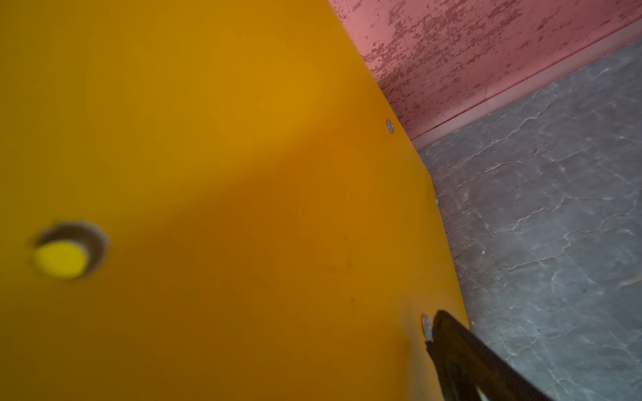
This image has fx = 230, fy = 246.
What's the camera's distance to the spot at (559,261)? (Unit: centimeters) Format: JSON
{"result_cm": 19.7}
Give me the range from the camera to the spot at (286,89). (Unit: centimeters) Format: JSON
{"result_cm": 7.0}
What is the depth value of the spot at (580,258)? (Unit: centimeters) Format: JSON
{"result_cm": 19.0}
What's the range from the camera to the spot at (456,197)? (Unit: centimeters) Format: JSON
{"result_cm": 26.4}
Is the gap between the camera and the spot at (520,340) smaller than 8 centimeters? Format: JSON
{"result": false}
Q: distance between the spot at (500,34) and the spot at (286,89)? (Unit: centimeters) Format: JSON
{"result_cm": 29.0}
